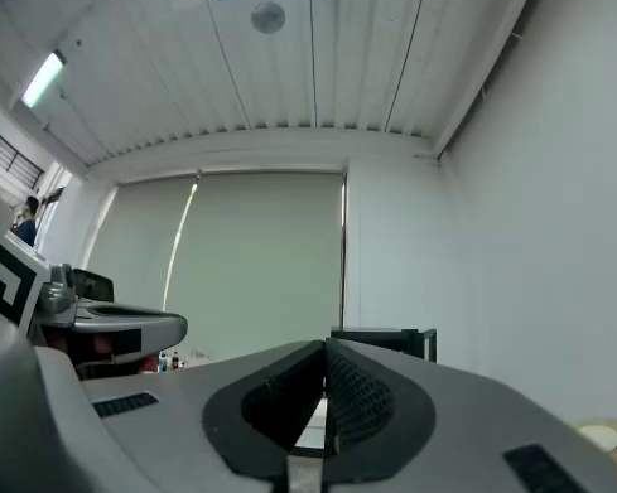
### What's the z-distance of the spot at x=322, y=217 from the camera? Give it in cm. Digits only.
200

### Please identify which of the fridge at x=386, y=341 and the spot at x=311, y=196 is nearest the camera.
fridge at x=386, y=341

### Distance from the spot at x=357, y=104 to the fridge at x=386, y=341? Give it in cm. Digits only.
219

